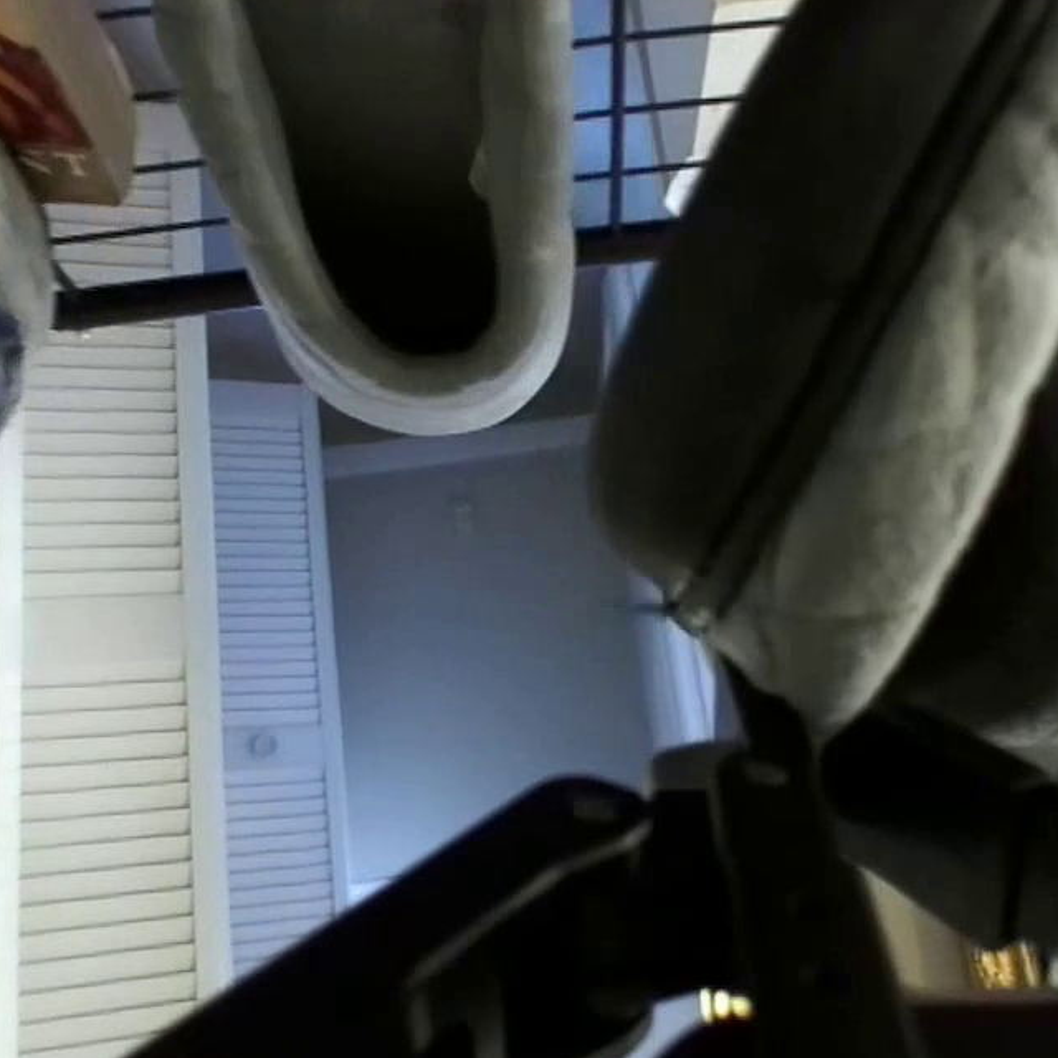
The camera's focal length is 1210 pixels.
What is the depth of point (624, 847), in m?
0.12
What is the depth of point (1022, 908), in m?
0.10
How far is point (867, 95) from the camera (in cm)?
11.0
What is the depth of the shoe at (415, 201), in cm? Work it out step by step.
Physical size: about 8.3 cm
Edge pixels: (225, 201), (569, 201)
Apparent size = 569 - 225 = 344 px
Depth = focal length * physical size / apparent size = 1210 * 8.3 / 344 = 29.2 cm
